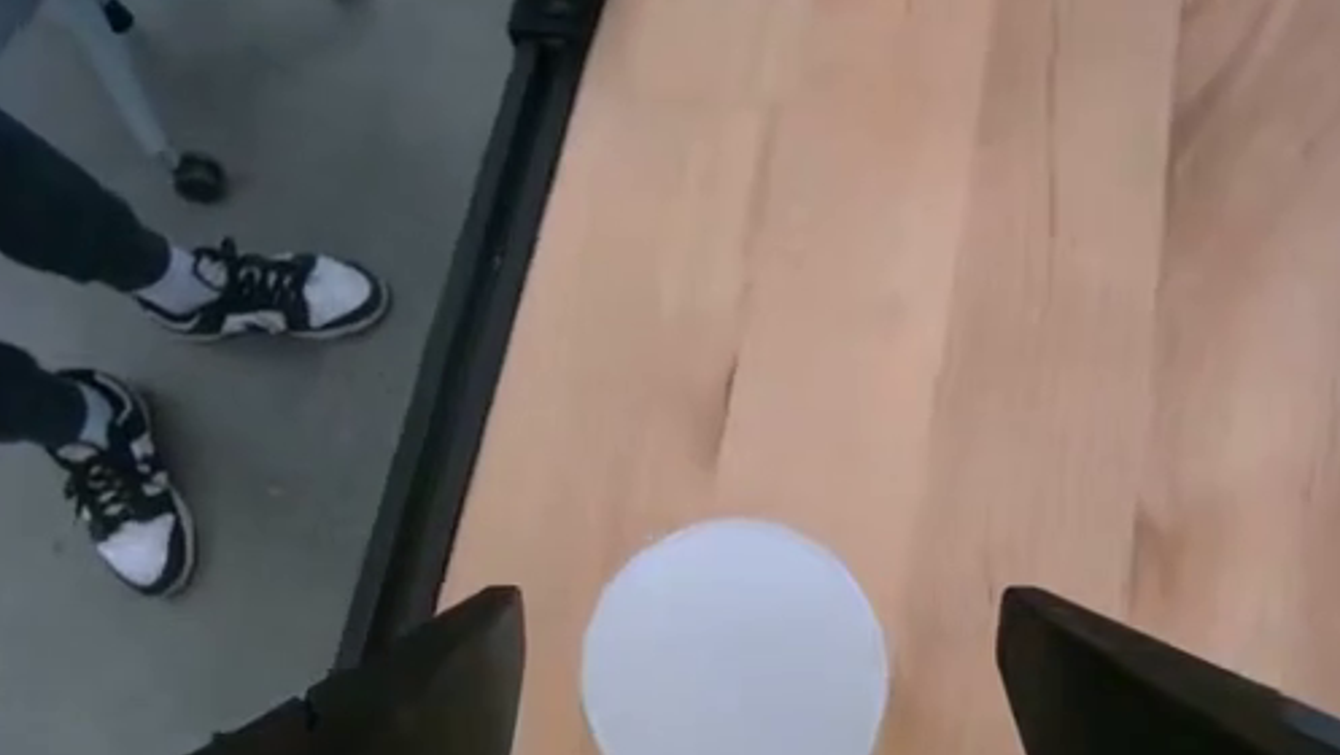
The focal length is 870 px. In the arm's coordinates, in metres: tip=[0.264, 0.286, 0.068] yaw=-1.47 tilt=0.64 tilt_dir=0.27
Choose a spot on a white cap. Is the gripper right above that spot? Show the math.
White cap: at (732, 672)
Going straight down, the gripper lands at: (775, 630)
Gap right in the picture ~ -0.007 m
Gap up in the picture ~ -0.006 m
Picture right, in the arm's axes = (cos(yaw), sin(yaw)) = (cos(-1.47), sin(-1.47)) = (0.101, -0.995)
Picture up, in the arm's axes = (-sin(yaw), cos(yaw)) = (0.995, 0.101)
Move = gap right * picture right + gap up * picture up = -0.007 * (0.101, -0.995) + (-0.006) * (0.995, 0.101) = (-0.007, 0.006) m
Target = tip + move = (0.264, 0.286) + (-0.007, 0.006) = (0.257, 0.292) m
Length of the move = sqrt((-0.007)**2 + 0.006**2) = 0.009 m
Lined up (within 0.02 m)? 0.009 < 0.02, so yes
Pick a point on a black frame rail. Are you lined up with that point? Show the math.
Black frame rail: at (440, 440)
Going straight down, the gripper lands at: (775, 630)
Gap right in the picture ~ -0.079 m
Gap up in the picture ~ 0.050 m
Picture right, in the arm's axes = (cos(yaw), sin(yaw)) = (cos(-1.47), sin(-1.47)) = (0.101, -0.995)
Picture up, in the arm's axes = (-sin(yaw), cos(yaw)) = (0.995, 0.101)
Move = gap right * picture right + gap up * picture up = -0.079 * (0.101, -0.995) + 0.050 * (0.995, 0.101) = (0.042, 0.084) m
Target = tip + move = (0.264, 0.286) + (0.042, 0.084) = (0.306, 0.370) m
Length of the move = sqrt(0.042**2 + 0.084**2) = 0.094 m
Lined up (within 0.02 m)? 0.094 >= 0.02, so no
